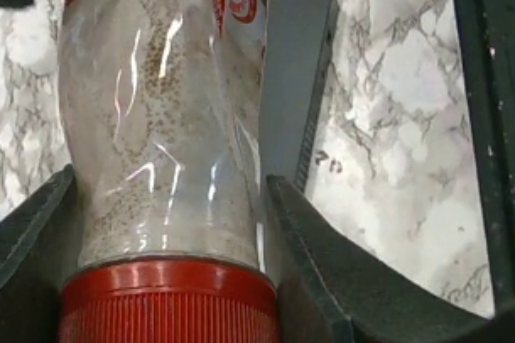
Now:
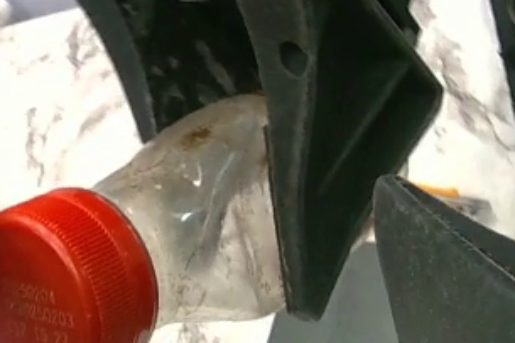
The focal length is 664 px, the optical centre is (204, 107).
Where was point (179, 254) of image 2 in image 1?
moved
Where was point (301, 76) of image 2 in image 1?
moved
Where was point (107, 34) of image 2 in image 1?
moved
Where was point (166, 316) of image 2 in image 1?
moved
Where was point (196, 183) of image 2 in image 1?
moved
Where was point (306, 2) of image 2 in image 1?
out of view
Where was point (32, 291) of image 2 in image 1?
moved
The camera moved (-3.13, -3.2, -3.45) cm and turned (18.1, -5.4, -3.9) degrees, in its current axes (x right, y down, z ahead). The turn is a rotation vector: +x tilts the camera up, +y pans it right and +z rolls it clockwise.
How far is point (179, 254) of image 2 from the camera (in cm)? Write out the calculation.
In image 1: it moved, so can't triangulate
Estimated depth ≈ 15.1 cm
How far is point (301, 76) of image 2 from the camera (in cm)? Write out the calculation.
In image 1: it moved, so can't triangulate
Estimated depth ≈ 16.7 cm
